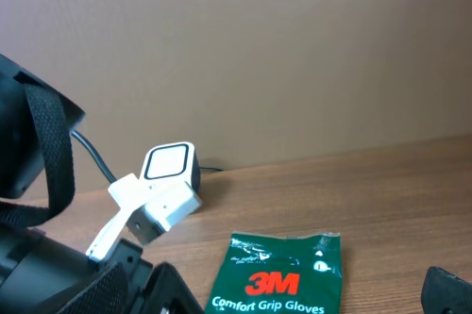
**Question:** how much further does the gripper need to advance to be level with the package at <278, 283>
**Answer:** 6.6 inches.

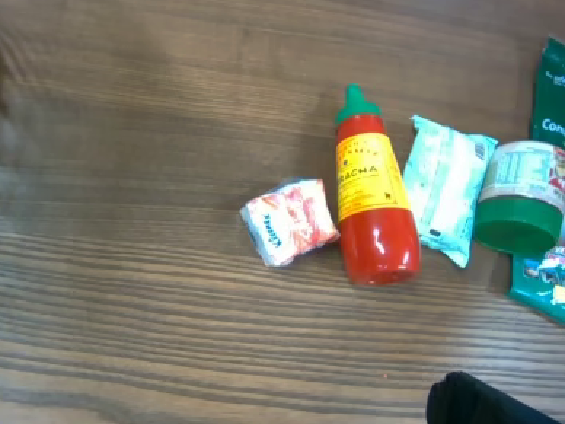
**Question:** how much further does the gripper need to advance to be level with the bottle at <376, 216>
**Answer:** 10.5 inches.

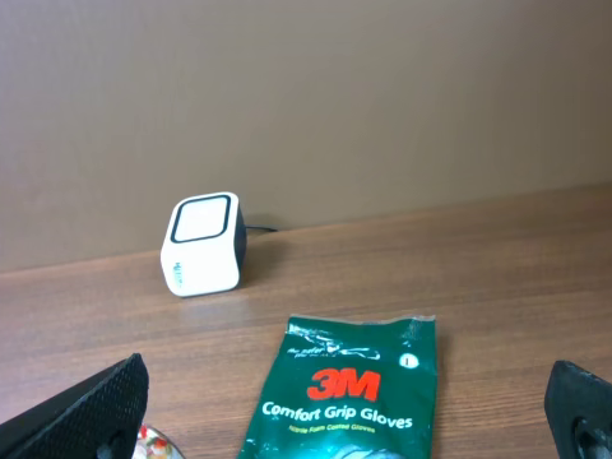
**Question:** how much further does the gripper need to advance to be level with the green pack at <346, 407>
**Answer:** 5.6 inches.

